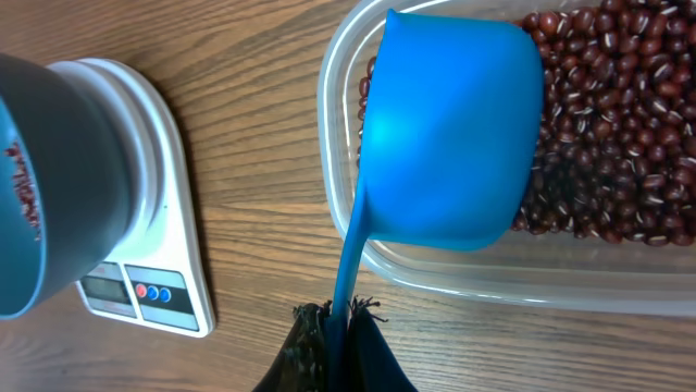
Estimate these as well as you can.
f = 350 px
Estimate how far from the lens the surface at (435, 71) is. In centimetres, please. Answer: 10.4
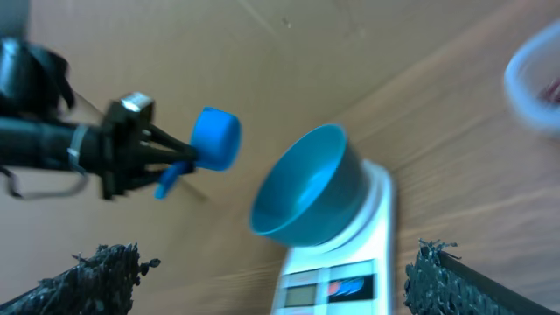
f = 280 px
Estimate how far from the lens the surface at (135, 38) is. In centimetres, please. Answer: 71.0
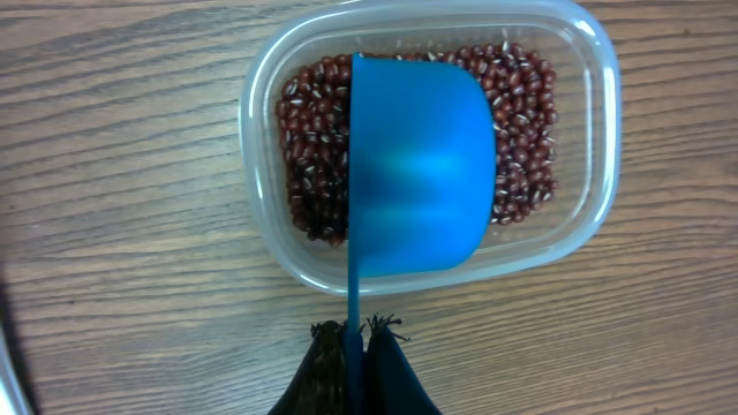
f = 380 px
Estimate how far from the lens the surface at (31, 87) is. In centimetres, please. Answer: 18.7
